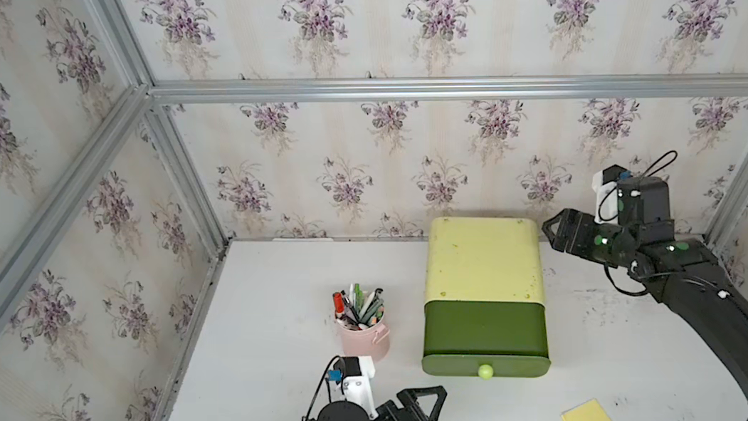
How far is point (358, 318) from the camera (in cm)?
98.9
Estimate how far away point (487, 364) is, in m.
0.804
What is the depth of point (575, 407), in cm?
95.1
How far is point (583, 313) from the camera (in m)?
1.105
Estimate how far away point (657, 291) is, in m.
0.631
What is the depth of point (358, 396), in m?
0.684
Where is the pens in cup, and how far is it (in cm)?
(354, 307), 98.4 cm
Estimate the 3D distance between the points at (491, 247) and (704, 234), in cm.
66.7
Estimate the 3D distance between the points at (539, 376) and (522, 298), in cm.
12.6
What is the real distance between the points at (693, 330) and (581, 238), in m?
0.232
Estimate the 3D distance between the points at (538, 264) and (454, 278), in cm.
14.9
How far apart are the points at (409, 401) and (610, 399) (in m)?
0.472
